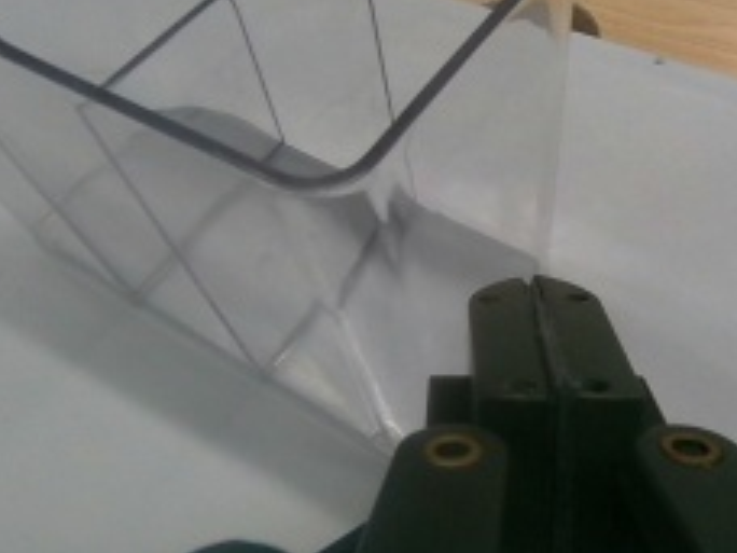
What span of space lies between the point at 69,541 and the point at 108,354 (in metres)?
0.043

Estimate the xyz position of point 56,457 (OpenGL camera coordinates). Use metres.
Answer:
(-0.066, -0.039, -0.160)

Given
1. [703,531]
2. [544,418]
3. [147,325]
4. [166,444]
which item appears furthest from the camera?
[147,325]

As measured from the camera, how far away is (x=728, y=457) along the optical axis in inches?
2.62

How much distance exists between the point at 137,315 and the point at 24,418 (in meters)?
0.033

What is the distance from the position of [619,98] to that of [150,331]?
0.140 meters

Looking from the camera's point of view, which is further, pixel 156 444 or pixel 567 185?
pixel 567 185

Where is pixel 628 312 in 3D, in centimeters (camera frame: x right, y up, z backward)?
(6.0, -0.8, -15.5)

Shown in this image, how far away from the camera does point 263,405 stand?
158mm

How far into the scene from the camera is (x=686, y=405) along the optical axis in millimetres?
140

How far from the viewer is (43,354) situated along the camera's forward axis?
6.95 inches

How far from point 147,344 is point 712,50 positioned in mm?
196

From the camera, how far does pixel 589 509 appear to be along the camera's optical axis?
0.249 ft

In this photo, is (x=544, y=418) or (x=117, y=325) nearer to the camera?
(x=544, y=418)

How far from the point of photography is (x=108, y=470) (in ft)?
0.511

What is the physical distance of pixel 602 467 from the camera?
0.076m

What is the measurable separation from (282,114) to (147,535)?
12.2 cm

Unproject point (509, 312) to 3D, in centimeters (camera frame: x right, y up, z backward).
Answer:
(2.0, -0.5, -9.8)

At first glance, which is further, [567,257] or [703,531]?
[567,257]

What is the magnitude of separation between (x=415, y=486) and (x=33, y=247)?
161 mm

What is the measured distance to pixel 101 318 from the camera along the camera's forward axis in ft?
0.590

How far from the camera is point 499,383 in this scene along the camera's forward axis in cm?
8.1

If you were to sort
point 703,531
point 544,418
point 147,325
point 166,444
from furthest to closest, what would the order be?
point 147,325
point 166,444
point 544,418
point 703,531
